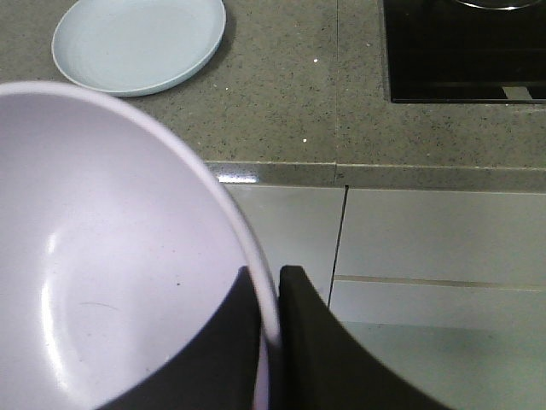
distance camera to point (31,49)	23.4 in
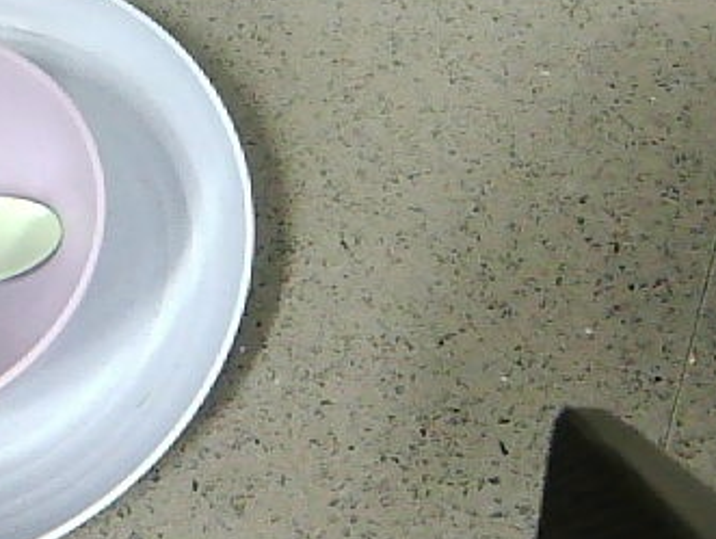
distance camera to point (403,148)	15.9 in
